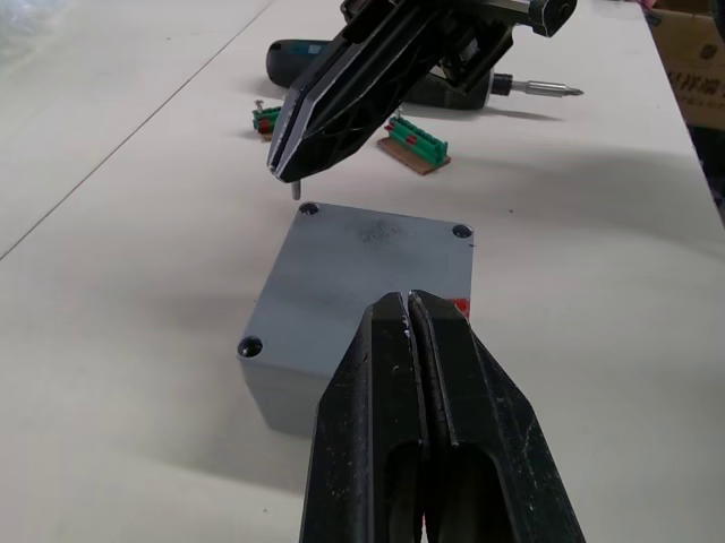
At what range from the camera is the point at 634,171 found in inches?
11.63

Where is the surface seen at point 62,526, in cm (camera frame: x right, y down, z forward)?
(-10.5, 8.8, 15.1)

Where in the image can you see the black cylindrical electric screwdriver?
(461, 98)

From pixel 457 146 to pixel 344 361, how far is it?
264 mm

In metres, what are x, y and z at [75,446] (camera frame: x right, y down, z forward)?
(-0.113, 0.067, 0.169)

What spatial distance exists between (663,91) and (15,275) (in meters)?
0.479

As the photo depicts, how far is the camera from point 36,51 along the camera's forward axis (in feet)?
1.223

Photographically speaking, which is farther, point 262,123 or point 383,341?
point 262,123

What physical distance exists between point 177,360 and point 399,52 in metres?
0.154

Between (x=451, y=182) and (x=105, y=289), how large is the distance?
20.6 cm

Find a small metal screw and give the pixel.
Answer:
[296, 189]

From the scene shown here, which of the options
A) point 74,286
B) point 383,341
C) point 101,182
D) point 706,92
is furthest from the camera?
point 706,92

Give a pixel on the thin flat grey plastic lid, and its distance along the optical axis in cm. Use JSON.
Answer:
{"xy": [368, 266], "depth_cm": 16.3}

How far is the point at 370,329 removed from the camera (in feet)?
0.246

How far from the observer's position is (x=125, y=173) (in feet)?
0.914

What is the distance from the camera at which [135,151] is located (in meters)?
0.293

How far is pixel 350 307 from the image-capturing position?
15.2cm

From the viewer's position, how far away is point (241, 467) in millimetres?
166

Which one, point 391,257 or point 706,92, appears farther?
point 706,92

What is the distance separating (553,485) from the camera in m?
0.056
